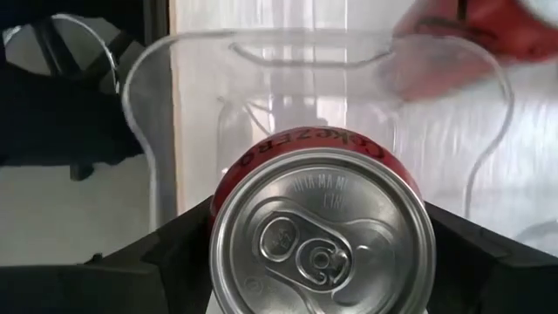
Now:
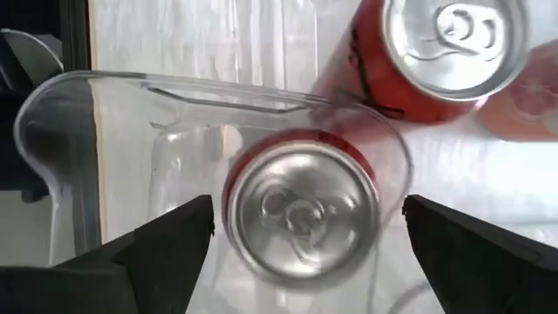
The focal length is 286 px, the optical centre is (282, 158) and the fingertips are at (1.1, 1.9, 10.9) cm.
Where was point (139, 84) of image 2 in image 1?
[223, 44]
